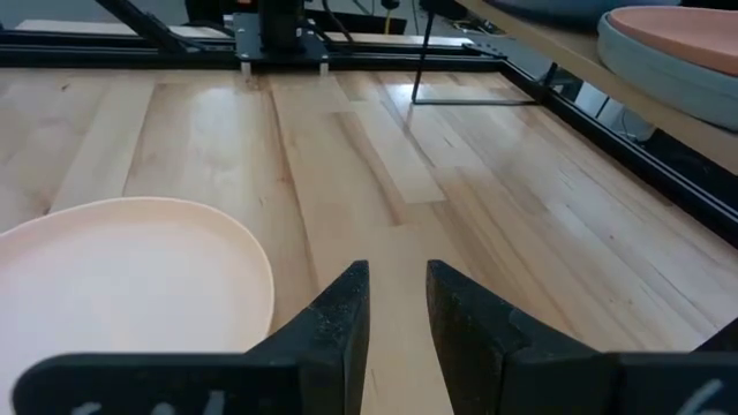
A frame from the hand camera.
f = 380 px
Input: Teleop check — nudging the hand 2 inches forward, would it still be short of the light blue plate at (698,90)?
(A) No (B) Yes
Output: (B)
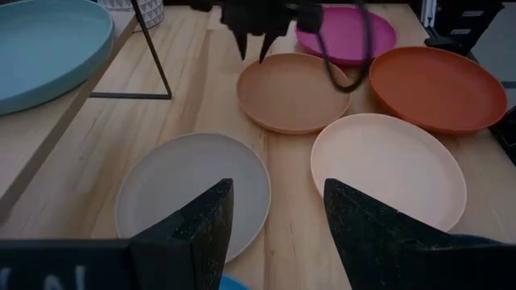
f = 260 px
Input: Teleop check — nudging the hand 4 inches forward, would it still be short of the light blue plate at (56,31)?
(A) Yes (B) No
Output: (A)
